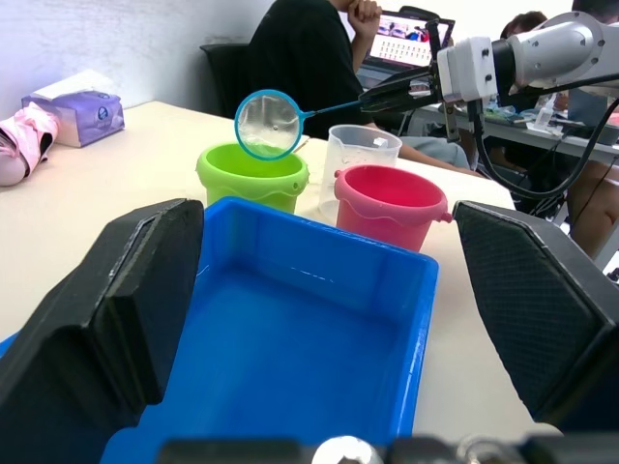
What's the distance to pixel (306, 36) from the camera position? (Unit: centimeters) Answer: Looks like 89.6 centimeters.
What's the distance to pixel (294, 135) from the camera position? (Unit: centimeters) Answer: Looks like 40.4 centimeters.
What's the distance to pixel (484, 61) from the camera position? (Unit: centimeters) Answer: Looks like 30.7 centimeters.
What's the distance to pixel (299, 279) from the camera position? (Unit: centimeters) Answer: Looks like 34.8 centimeters.
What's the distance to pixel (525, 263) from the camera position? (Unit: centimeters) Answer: Looks like 6.9 centimeters.
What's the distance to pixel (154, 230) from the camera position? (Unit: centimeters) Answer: Looks like 7.0 centimeters.
